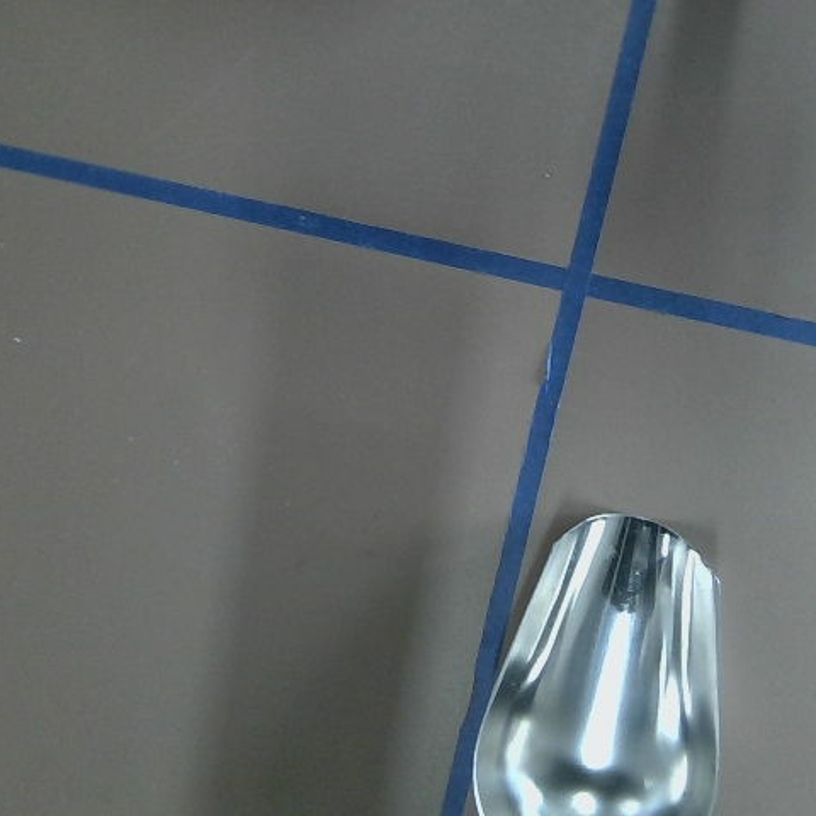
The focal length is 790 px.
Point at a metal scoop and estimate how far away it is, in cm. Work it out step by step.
Pixel: (599, 726)
Endpoints: (504, 664), (718, 664)
Size in the image = 718 - 504 = 214 px
Actual size ≈ 9.1 cm
Distance = focal length · actual size / size in the image = 790 · 9.1 / 214 = 33.6 cm
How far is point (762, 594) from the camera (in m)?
0.345
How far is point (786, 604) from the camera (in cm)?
34.4
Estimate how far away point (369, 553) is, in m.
0.354
